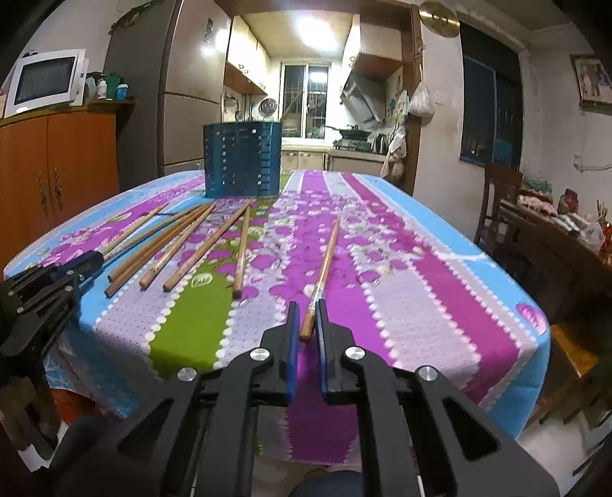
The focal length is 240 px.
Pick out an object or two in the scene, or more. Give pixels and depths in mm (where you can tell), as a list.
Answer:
- lone chopstick [325,260]: 207 mm
- cluttered side table [555,229]

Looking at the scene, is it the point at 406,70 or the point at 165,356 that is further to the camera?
the point at 406,70

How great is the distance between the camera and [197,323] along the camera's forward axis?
134 millimetres

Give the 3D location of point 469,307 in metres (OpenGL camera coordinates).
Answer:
(0.133, -0.045, -0.156)

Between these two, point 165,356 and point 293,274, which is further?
point 293,274

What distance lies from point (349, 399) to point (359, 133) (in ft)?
8.189

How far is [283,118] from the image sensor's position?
3271 mm

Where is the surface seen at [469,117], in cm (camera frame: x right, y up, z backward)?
(123.2, 103.5, -123.8)

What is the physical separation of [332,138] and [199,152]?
2730 mm

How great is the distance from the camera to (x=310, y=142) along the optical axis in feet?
11.088

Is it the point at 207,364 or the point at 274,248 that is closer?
the point at 207,364

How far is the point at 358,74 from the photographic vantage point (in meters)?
1.827

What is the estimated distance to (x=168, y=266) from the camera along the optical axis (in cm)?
19.1

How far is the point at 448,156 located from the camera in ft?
4.464

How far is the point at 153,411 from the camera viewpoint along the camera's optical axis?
1.70 inches

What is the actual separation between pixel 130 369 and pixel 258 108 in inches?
152.30

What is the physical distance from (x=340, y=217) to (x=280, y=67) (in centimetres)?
386.5

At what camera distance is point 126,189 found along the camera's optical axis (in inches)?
36.34
